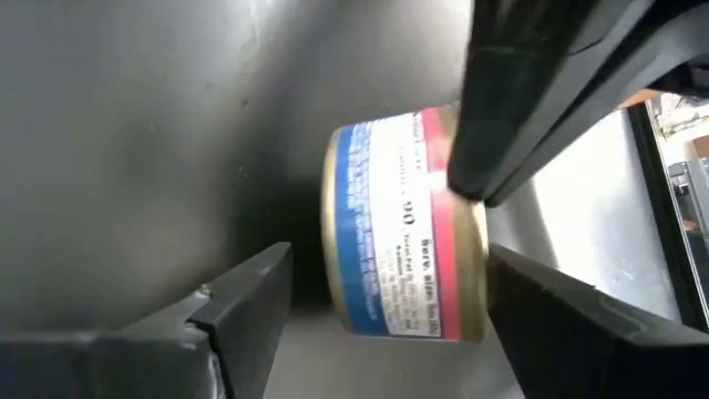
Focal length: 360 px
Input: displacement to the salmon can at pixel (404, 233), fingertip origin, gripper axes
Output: 0.004 m to the right, 0.013 m up, 0.007 m back.
